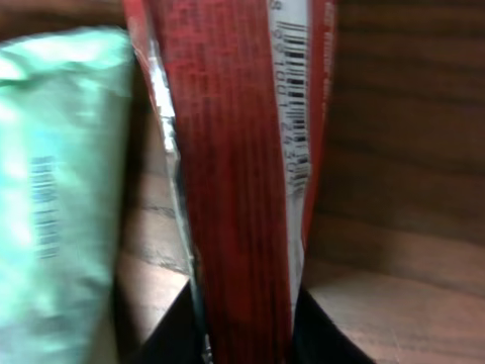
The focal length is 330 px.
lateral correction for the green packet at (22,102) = Left.
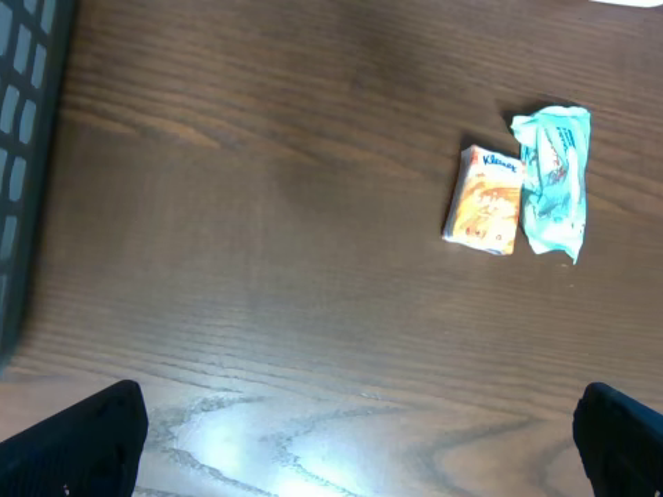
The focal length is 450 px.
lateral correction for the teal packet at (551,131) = Right.
